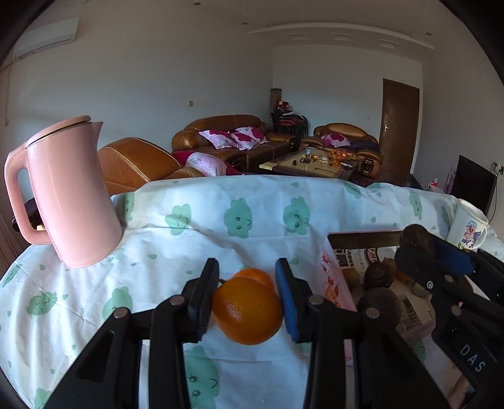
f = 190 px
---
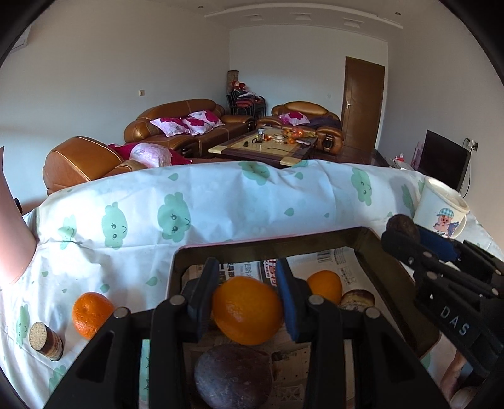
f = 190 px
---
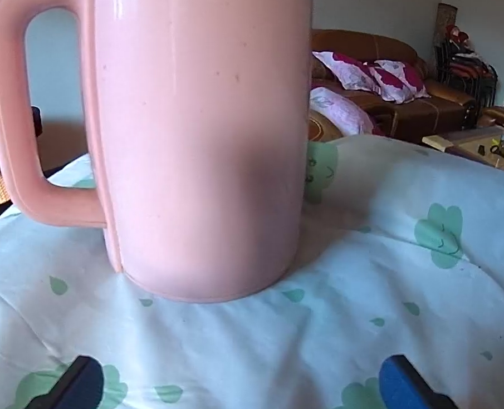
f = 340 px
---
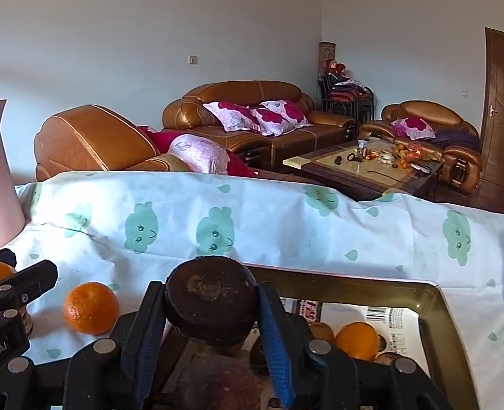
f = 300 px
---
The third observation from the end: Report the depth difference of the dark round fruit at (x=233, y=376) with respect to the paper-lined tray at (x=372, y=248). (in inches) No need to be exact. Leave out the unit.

-4

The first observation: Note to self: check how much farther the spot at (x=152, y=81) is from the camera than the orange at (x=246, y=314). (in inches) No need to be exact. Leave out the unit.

67

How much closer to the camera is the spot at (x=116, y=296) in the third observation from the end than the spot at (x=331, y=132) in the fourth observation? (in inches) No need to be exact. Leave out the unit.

114

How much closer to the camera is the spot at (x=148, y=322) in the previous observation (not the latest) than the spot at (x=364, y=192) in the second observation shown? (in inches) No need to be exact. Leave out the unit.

3

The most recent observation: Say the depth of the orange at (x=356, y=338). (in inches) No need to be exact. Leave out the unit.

7

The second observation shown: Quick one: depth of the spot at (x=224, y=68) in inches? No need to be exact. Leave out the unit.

134

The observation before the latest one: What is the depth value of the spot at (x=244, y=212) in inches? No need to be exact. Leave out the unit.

7

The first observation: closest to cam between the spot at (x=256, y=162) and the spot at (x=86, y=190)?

spot at (x=86, y=190)

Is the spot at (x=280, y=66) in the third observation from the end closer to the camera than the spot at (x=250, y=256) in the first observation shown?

No.

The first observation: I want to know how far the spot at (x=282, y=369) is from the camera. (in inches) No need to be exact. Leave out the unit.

5

